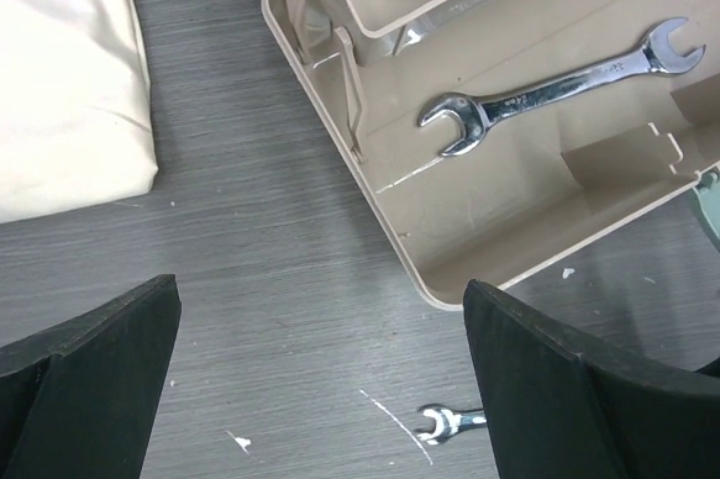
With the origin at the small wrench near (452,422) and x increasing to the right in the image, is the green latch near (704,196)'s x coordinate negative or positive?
Positive

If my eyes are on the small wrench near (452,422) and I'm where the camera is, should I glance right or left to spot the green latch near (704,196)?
Right

